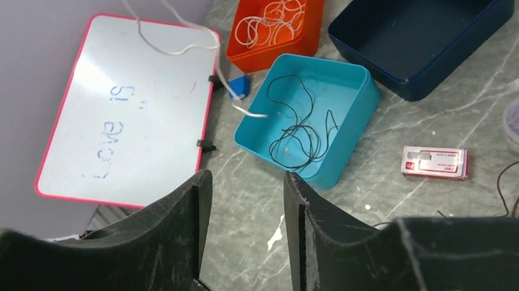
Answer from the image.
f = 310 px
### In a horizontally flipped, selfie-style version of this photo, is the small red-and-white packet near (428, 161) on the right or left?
left

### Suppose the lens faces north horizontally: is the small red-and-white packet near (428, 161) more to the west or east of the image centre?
east

